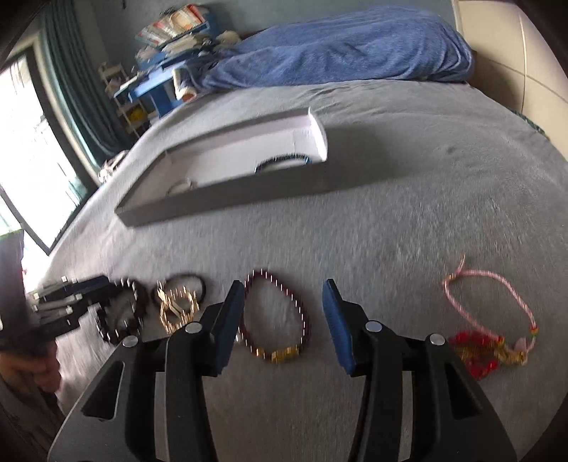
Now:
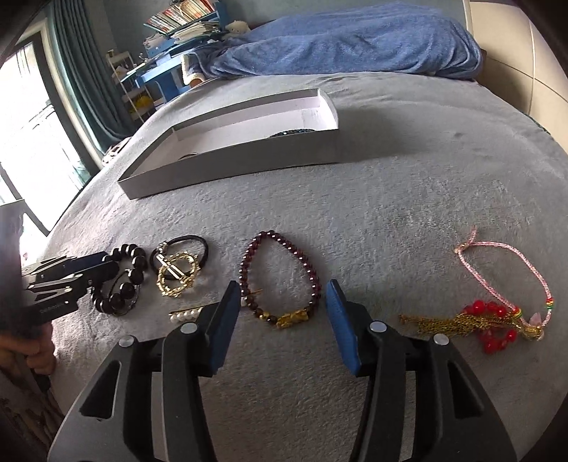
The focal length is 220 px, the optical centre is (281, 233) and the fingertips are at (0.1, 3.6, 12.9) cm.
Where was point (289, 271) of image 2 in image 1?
[282, 310]
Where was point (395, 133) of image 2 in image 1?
[386, 153]
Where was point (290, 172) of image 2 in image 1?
[282, 203]
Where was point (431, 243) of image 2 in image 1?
[419, 276]
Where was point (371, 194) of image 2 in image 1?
[361, 226]
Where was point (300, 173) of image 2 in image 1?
[291, 204]
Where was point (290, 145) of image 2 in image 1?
[281, 177]
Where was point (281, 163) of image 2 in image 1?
[273, 194]
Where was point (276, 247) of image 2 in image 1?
[269, 286]
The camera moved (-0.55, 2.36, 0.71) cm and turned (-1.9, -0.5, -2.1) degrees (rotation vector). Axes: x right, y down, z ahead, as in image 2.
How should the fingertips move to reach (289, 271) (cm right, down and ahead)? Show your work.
In image 1: (282, 310)
Lens distortion: too large to triangulate
Depth by eye ≈ 14.0 cm
Right of the camera = (x - centre x) × depth / focal length = (289 - 281) × 14.0 / 220 = 0.5 cm
Down from the camera = (y - centre y) × depth / focal length = (271 - 233) × 14.0 / 220 = 2.4 cm
From the fingertips = (right, down, depth) - fingertips = (0.5, 2.4, 14.0) - (0.1, 3.6, 12.9) = (0.4, -1.2, 1.1) cm
Would the fingertips close on that exact spot? maybe
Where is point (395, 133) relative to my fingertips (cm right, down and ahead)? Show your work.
In image 1: (386, 153)
Lens distortion: too large to triangulate
Depth by eye ≈ 23.4 cm
Right of the camera ≈ 14.8 cm
Down from the camera ≈ -12.9 cm
From the fingertips = (right, down, depth) - fingertips = (14.8, -12.9, 23.4) - (0.1, 3.6, 12.9) = (14.7, -16.5, 10.5) cm
Would the fingertips close on that exact spot? no
